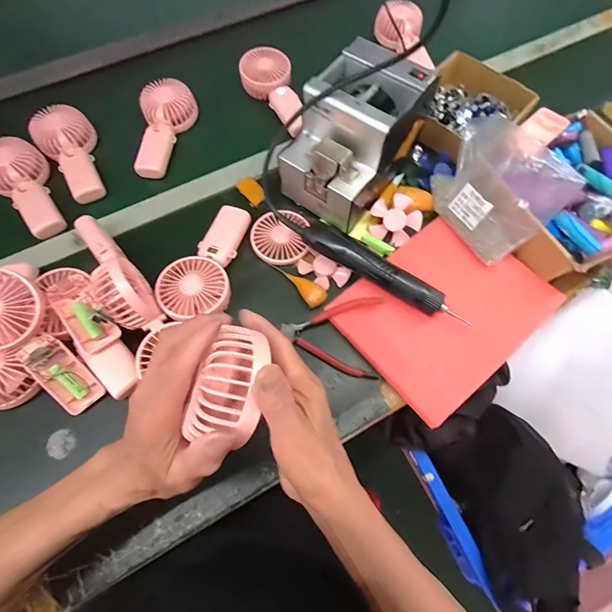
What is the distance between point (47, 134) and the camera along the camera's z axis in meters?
0.566

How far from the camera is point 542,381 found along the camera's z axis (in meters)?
0.622

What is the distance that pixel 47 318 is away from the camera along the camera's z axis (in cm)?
40.6

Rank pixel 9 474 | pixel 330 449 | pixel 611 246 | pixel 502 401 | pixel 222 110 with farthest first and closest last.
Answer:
1. pixel 222 110
2. pixel 502 401
3. pixel 611 246
4. pixel 9 474
5. pixel 330 449

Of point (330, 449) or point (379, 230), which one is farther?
point (379, 230)

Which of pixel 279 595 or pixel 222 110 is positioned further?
pixel 222 110

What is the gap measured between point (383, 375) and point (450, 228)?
227mm

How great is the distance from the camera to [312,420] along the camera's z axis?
0.808 ft

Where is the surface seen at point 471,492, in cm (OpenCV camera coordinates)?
(27.8, 31.4, 58.7)

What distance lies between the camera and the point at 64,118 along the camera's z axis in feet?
1.819

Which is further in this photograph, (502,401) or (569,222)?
(502,401)

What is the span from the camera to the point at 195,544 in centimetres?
40.3

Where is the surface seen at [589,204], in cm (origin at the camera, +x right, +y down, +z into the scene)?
(36.1, -13.0, 44.5)

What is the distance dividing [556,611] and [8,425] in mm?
750

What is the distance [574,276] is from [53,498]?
0.637 meters

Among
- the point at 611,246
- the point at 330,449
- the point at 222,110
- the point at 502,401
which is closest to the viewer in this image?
the point at 330,449

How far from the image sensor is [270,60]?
606 mm

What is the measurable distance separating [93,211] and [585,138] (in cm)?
74.7

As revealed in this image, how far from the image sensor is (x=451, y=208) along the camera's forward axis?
0.480m

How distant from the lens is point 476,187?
17.91 inches

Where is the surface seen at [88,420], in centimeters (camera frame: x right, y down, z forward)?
(-25.6, 13.5, 41.1)

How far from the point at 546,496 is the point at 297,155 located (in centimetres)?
60.6

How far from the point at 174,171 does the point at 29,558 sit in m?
0.514
